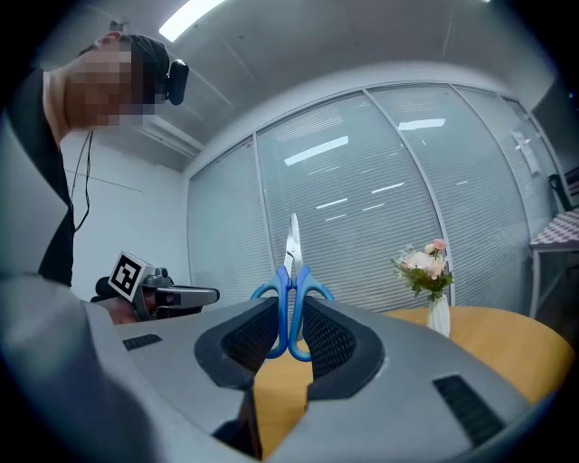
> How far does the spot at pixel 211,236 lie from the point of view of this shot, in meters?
1.228 m
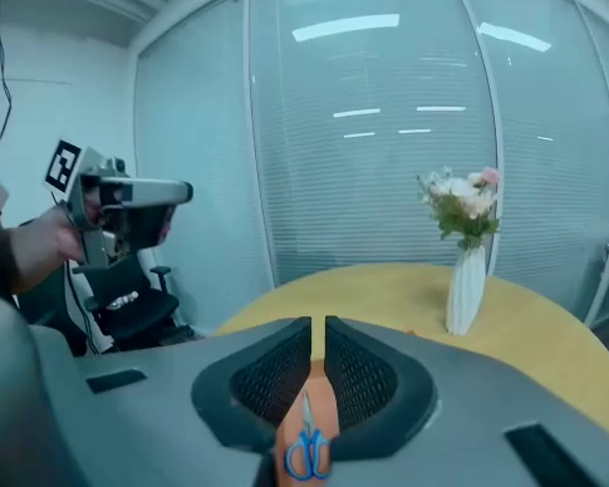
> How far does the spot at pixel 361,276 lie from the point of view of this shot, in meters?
0.705 m
